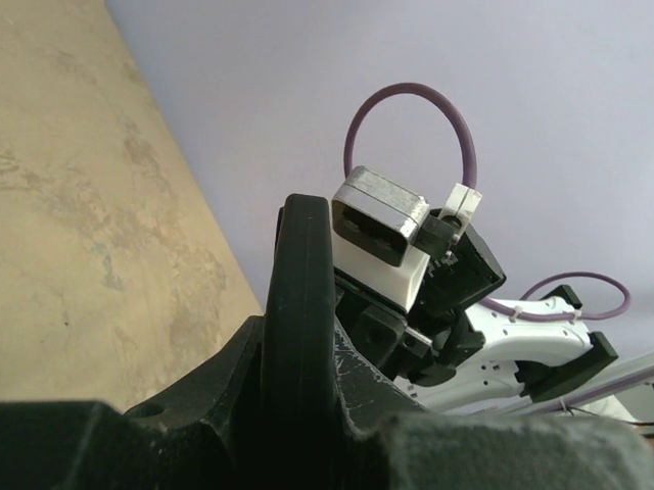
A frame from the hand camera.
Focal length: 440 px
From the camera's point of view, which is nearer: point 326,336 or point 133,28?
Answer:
point 326,336
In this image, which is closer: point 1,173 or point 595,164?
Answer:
point 1,173
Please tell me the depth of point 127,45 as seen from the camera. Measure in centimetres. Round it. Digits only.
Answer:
77
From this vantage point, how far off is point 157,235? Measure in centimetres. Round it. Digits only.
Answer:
58
